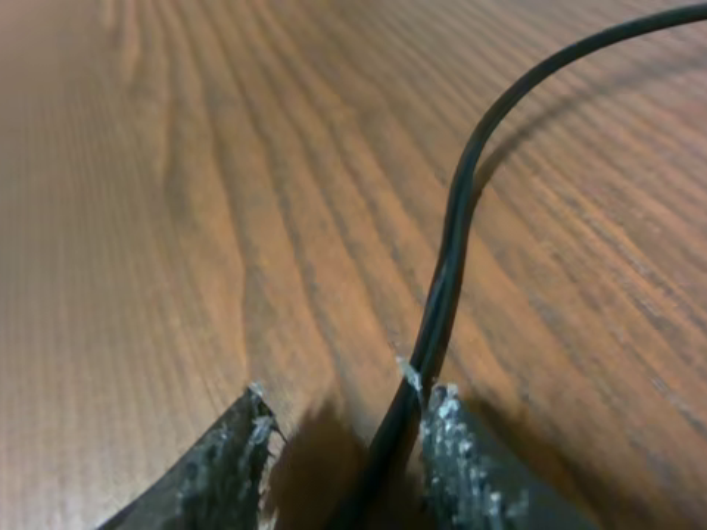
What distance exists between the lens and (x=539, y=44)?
0.16m

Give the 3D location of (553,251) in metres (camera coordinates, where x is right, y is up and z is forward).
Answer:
(0.048, 0.003, 0.116)

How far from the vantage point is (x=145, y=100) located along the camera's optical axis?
0.19 meters

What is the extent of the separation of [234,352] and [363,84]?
0.10 meters

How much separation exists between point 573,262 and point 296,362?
69 mm

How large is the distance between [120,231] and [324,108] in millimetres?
80

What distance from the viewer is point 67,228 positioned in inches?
6.27

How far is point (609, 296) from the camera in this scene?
10.7 centimetres

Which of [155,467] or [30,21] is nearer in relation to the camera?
[155,467]

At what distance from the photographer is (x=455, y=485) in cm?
6.5

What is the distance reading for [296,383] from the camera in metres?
0.11

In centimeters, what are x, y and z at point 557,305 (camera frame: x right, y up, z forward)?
(4.6, -0.9, 10.9)

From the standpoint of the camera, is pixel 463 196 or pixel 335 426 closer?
pixel 335 426

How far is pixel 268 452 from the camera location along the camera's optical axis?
0.335 ft

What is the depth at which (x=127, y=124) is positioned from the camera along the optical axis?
0.612 feet

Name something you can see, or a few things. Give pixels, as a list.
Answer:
- black cable (454, 234)

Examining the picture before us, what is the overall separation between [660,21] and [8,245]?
226mm

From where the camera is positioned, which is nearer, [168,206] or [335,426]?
[335,426]
